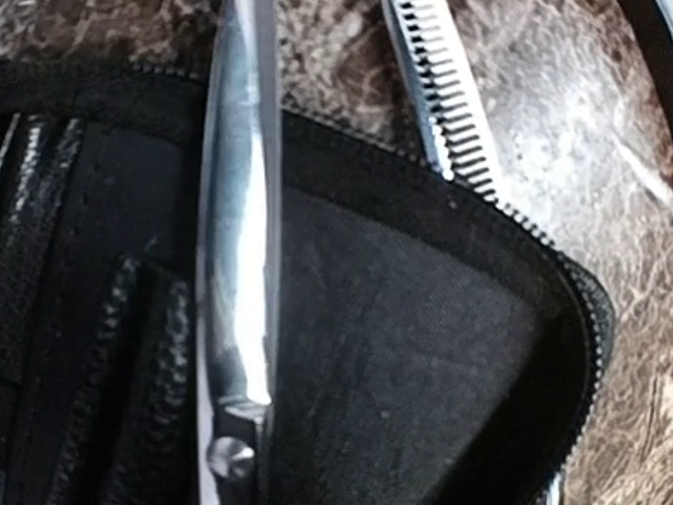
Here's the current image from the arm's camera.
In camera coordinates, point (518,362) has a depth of 9.1cm.
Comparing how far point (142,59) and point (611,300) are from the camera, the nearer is point (142,59).
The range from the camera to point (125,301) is 8.4cm.
